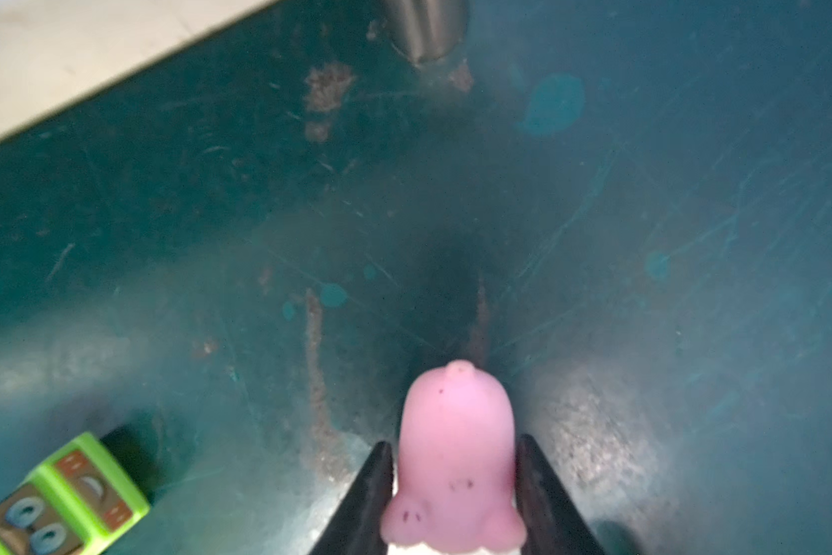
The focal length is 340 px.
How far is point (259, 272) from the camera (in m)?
0.106
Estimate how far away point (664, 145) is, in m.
0.098
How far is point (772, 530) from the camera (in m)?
0.097
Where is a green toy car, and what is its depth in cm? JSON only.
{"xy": [52, 505], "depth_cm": 9.1}
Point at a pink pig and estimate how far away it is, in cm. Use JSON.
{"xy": [478, 515], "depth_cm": 7.3}
